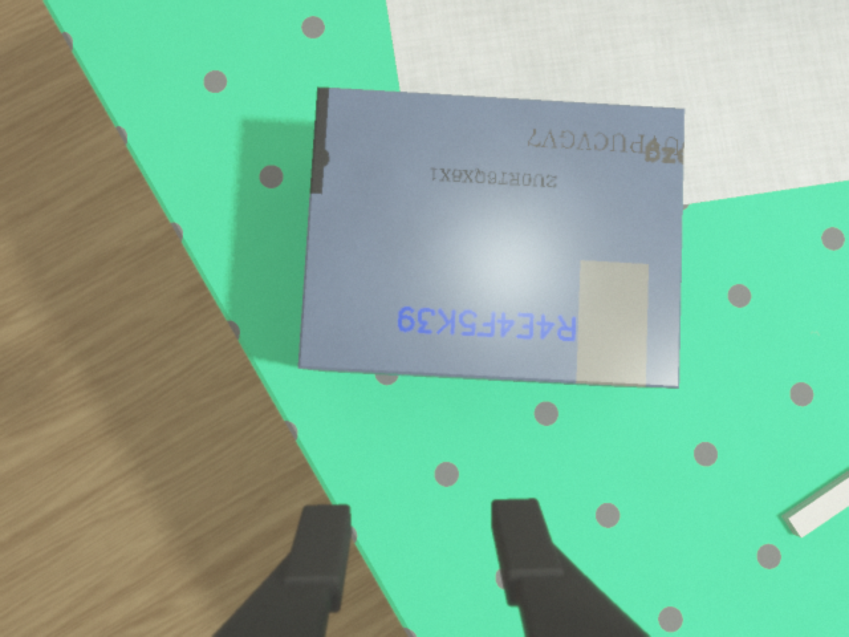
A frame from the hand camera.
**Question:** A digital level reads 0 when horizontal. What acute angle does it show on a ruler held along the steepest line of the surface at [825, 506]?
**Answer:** 0 degrees

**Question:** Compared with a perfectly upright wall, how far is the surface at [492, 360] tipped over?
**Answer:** 90 degrees

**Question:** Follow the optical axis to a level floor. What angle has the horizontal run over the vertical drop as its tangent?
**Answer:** 5 degrees

